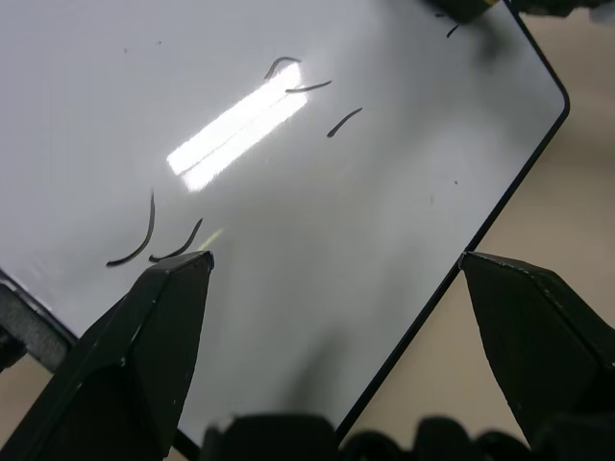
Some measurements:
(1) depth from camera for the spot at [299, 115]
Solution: About 161 mm.
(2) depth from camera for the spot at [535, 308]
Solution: About 73 mm.
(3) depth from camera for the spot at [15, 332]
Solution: About 99 mm.
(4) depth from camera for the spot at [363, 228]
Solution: About 166 mm.
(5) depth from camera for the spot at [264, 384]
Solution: About 133 mm.
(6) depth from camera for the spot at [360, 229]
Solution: About 165 mm.
